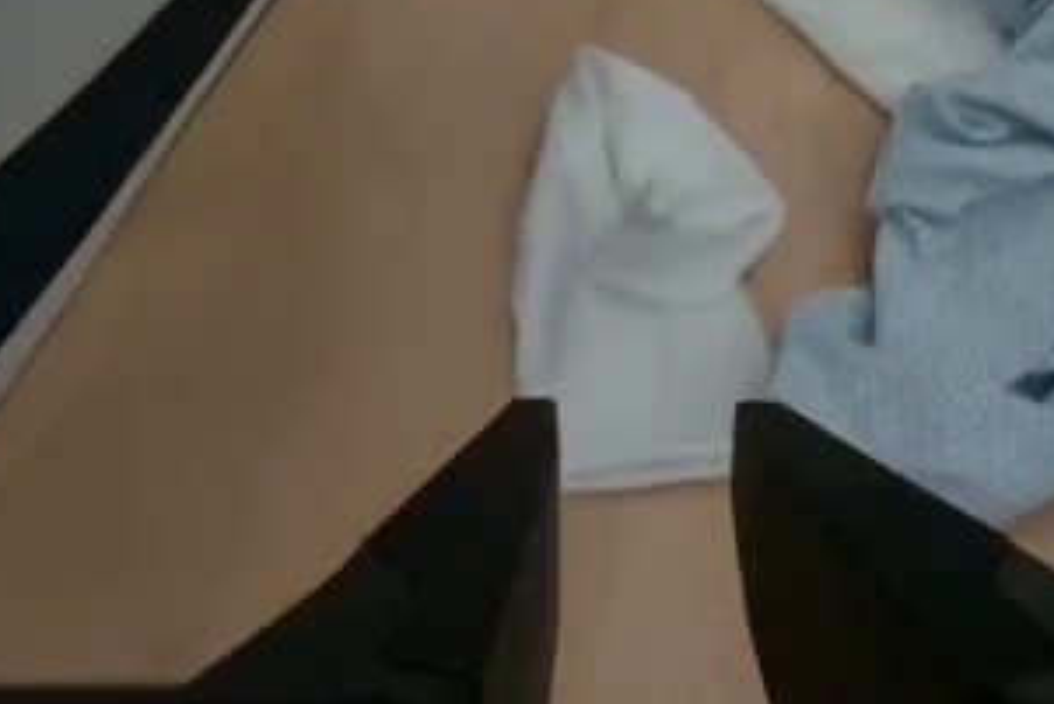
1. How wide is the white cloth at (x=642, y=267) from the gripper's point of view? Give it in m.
0.074 m
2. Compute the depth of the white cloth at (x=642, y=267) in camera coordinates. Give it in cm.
36.2 cm
